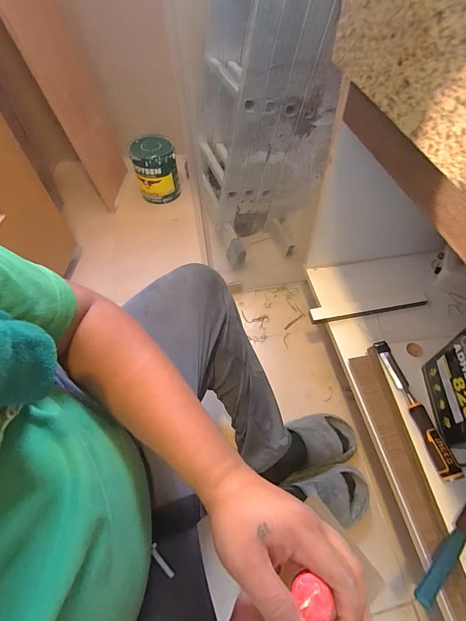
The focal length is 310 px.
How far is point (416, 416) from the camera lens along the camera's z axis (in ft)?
1.915

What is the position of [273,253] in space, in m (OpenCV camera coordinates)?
(0.157, -0.217, 1.132)

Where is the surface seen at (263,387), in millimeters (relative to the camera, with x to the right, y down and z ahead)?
(69, 161, 659)

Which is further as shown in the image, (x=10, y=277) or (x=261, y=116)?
(x=261, y=116)

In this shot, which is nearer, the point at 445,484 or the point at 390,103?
the point at 390,103

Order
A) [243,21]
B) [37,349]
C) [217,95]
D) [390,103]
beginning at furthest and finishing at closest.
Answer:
[217,95] → [243,21] → [390,103] → [37,349]

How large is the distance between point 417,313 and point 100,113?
5.125 feet

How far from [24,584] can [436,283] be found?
0.945 m

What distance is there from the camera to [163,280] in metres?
0.560

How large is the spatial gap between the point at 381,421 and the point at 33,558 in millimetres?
598

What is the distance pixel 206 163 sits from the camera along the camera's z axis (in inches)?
46.89

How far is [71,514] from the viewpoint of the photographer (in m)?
0.250

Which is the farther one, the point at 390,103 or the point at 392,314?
the point at 392,314

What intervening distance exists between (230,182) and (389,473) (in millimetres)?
891

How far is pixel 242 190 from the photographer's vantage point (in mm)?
1015

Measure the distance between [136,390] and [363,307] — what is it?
641 millimetres

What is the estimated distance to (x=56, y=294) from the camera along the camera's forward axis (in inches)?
11.97

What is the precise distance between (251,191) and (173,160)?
400 millimetres

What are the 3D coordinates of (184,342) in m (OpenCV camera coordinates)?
(-0.075, 0.049, 0.507)

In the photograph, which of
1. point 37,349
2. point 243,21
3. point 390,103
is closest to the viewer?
point 37,349

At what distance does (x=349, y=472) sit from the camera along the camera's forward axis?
671mm

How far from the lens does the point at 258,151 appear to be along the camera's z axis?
3.032 feet

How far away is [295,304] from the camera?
979 mm
